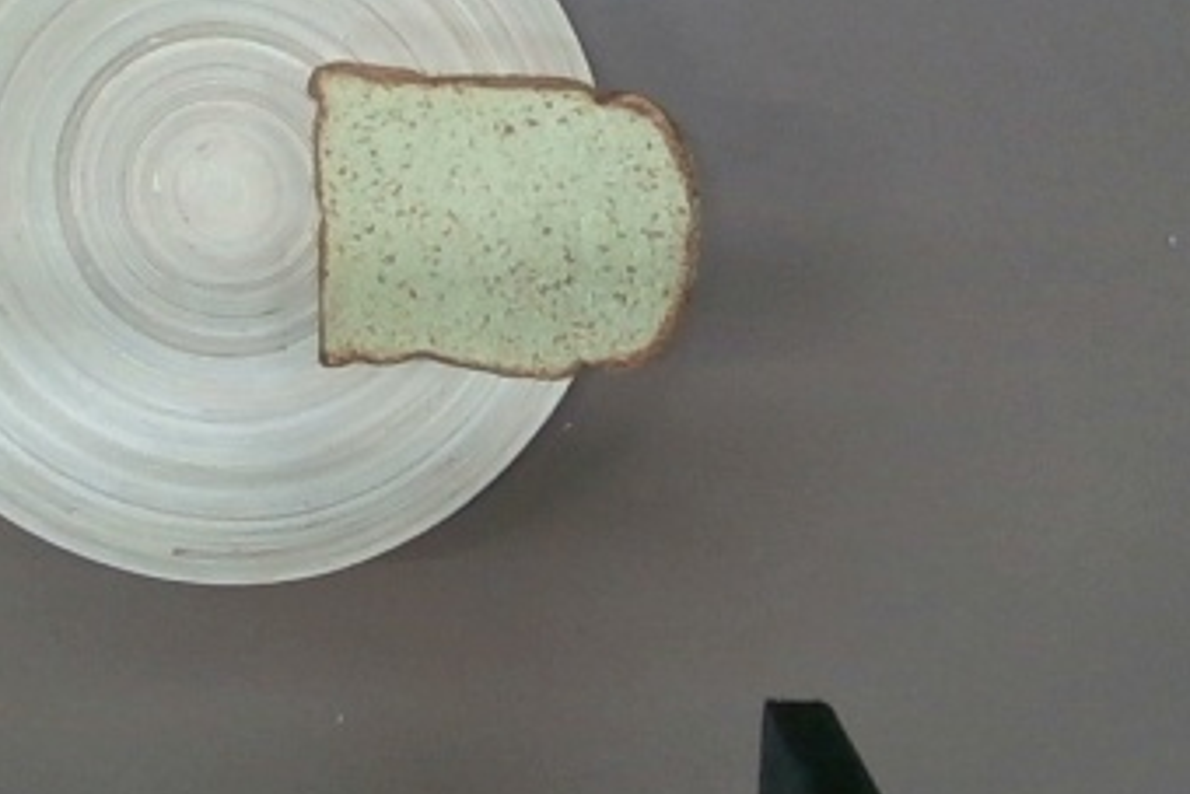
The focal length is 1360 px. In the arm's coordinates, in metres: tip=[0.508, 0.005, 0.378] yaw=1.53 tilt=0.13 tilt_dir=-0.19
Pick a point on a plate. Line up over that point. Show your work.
Plate: at (64, 190)
Going straight down, the gripper lands at: (441, 186)
Gap right in the picture ≈ -0.148 m
Gap up in the picture ≈ -0.006 m
Picture right, in the arm's axes = (cos(yaw), sin(yaw)) = (cos(1.53), sin(1.53)) = (0.041, 0.999)
Picture up, in the arm's axes = (-sin(yaw), cos(yaw)) = (-0.999, 0.041)
Move = gap right * picture right + gap up * picture up = -0.148 * (0.041, 0.999) + (-0.006) * (-0.999, 0.041) = (0.000, -0.148) m
Target = tip + move = (0.508, 0.005) + (0.000, -0.148) = (0.508, -0.143) m
Length of the move = sqrt(0.000^2 + (-0.148)^2) = 0.148 m
Already lined up (within 0.02 m)? 0.148 >= 0.02, so no
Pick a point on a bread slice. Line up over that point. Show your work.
Bread slice: at (505, 218)
Going straight down, the gripper lands at: (441, 186)
Gap right in the picture ≈ 0.023 m
Gap up in the picture ≈ -0.011 m
Picture right, in the arm's axes = (cos(yaw), sin(yaw)) = (cos(1.53), sin(1.53)) = (0.041, 0.999)
Picture up, in the arm's axes = (-sin(yaw), cos(yaw)) = (-0.999, 0.041)
Move = gap right * picture right + gap up * picture up = 0.023 * (0.041, 0.999) + (-0.011) * (-0.999, 0.041) = (0.012, 0.023) m
Target = tip + move = (0.508, 0.005) + (0.012, 0.023) = (0.520, 0.028) m
Length of the move = sqrt(0.012^2 + 0.023^2) = 0.026 m
Already lined up (within 0.02 m)? 0.026 >= 0.02, so no
